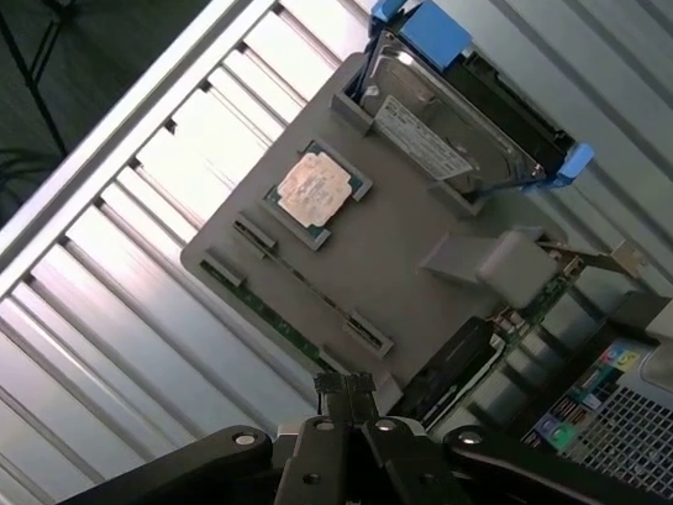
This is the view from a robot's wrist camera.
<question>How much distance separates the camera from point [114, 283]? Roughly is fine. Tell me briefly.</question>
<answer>That's 36 cm.</answer>
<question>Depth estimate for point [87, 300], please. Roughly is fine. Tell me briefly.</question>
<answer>36 cm or so.</answer>
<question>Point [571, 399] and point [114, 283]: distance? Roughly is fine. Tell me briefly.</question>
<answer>They're about 35 cm apart.</answer>
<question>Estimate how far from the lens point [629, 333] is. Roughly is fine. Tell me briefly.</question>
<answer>Estimated at 35 cm.</answer>
